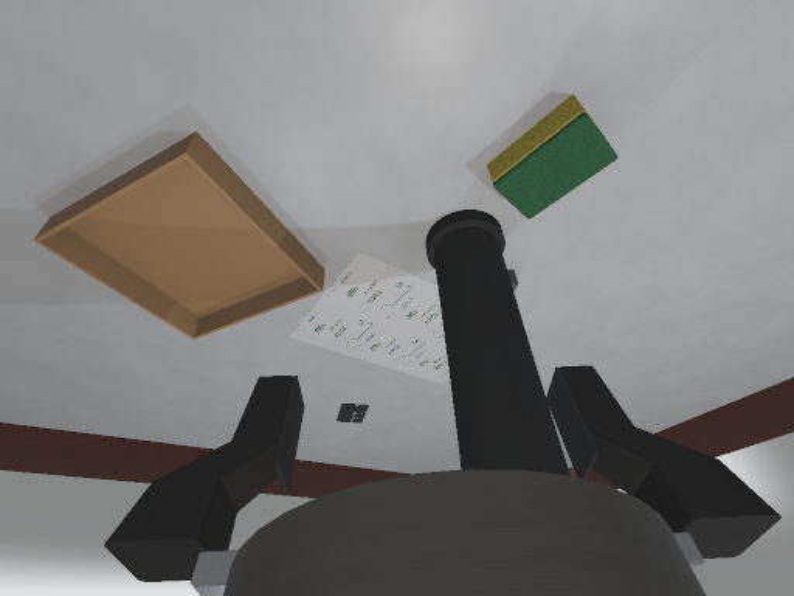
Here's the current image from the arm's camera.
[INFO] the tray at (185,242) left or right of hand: Left.
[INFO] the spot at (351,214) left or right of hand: Left.
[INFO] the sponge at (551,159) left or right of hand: Right.
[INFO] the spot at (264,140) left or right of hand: Left.
